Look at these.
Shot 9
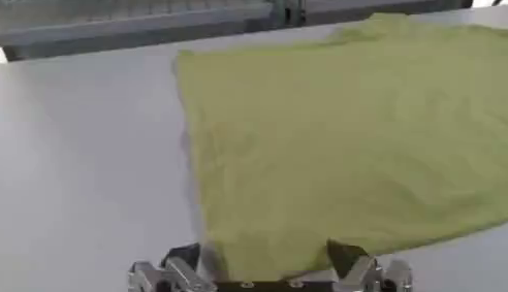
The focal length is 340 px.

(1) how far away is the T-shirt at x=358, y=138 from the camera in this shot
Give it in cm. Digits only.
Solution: 32.7
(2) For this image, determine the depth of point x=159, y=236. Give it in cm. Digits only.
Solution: 23.9
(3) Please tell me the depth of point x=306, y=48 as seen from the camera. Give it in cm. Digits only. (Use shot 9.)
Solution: 52.5
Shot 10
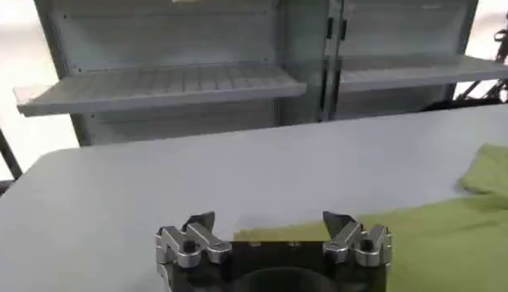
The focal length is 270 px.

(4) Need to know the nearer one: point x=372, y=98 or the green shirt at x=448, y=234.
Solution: green shirt at x=448, y=234
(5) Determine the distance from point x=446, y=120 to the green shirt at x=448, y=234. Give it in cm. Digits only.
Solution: 31.8
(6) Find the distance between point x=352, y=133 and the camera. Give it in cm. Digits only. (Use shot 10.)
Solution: 44.3
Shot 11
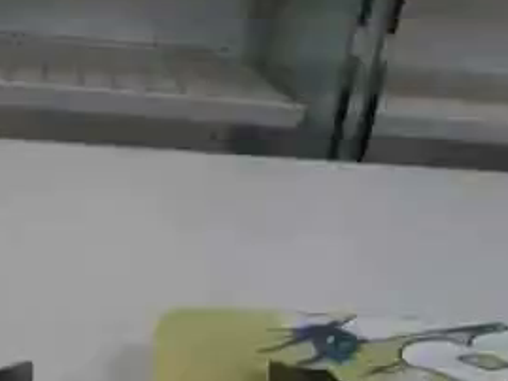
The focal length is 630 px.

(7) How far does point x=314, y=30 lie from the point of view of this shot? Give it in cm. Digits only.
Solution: 105.1
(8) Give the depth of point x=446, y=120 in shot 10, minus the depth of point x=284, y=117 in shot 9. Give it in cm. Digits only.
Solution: 12.5
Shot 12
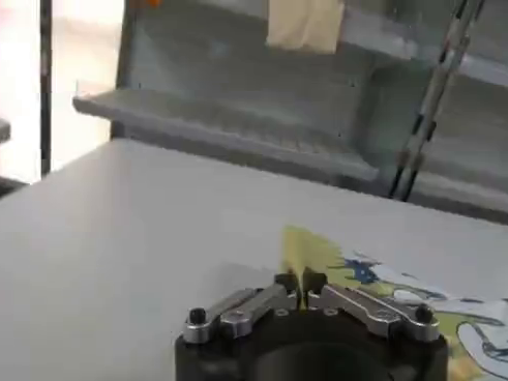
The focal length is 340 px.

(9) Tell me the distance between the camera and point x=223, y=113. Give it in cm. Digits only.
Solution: 126.6
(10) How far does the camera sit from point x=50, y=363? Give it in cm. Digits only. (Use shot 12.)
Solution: 17.7
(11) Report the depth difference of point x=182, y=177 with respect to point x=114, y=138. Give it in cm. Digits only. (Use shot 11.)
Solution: -85.7
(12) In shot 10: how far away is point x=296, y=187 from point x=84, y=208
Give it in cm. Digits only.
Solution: 23.8
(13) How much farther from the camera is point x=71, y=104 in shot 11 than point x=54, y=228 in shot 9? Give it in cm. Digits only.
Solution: 70.5
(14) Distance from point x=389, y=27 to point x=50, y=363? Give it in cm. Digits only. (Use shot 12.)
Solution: 105.7
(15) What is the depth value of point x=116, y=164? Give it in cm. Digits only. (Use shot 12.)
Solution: 43.5
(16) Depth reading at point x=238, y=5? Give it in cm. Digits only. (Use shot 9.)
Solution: 105.6
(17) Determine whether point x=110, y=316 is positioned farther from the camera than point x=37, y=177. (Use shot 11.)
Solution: Nope
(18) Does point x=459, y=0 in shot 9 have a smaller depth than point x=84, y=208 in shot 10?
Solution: Nope
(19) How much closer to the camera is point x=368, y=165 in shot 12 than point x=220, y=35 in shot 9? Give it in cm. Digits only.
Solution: 28.8
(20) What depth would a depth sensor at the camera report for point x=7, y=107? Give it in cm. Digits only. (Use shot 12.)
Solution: 162.1
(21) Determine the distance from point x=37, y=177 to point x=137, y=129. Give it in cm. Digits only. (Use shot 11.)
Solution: 92.0
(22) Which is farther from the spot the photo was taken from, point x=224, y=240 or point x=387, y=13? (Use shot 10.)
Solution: point x=387, y=13
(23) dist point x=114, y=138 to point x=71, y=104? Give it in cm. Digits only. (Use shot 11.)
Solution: 38.3
